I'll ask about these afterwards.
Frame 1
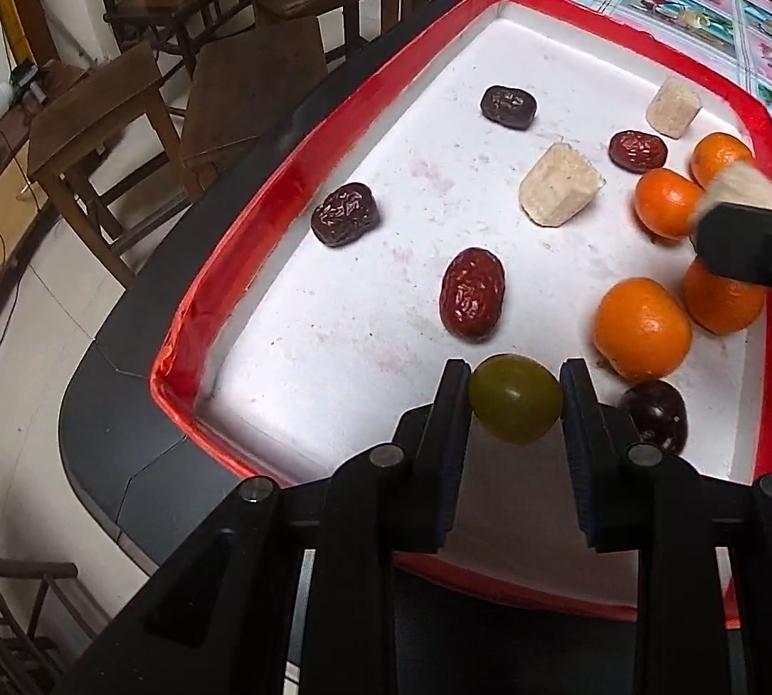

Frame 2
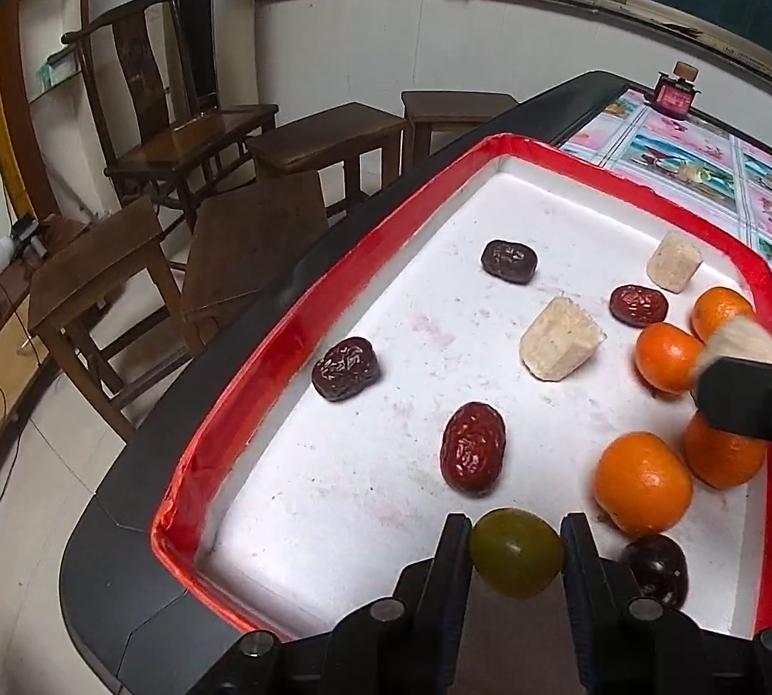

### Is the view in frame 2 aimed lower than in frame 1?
No

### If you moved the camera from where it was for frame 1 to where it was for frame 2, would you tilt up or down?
Up

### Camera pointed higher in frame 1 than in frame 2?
No

